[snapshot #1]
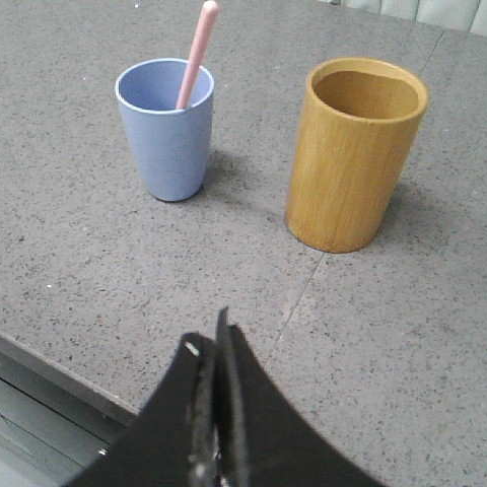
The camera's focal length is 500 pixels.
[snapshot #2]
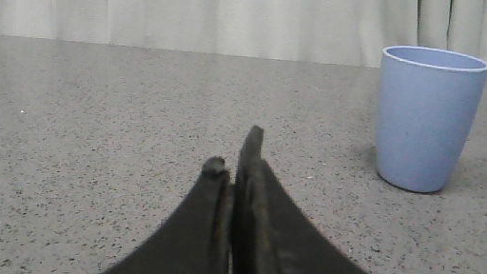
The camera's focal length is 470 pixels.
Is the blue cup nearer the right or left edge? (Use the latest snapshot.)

right

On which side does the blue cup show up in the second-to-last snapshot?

left

